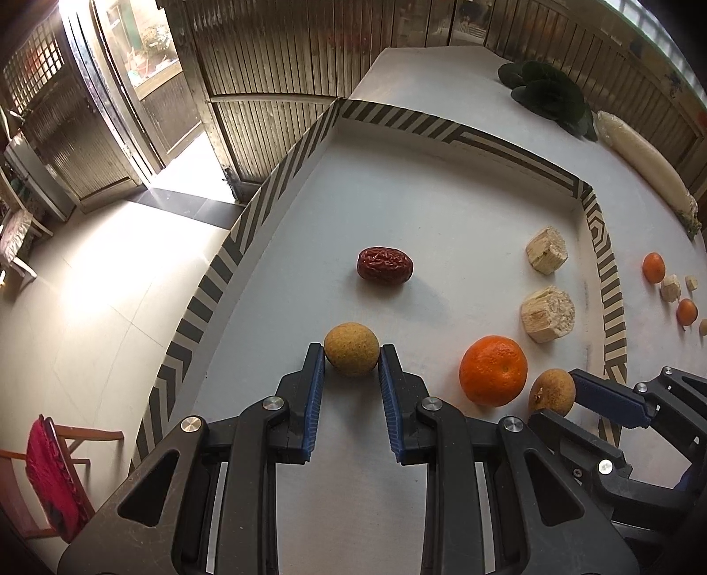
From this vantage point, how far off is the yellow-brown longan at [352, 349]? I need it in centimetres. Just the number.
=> 11.2
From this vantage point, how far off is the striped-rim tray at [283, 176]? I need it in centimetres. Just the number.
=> 14.6
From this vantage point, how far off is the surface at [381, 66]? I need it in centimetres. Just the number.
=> 30.6
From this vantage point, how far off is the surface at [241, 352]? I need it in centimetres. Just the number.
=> 13.0
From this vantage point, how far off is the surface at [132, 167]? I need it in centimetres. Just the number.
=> 113.1
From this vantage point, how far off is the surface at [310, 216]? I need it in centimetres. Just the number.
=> 16.5
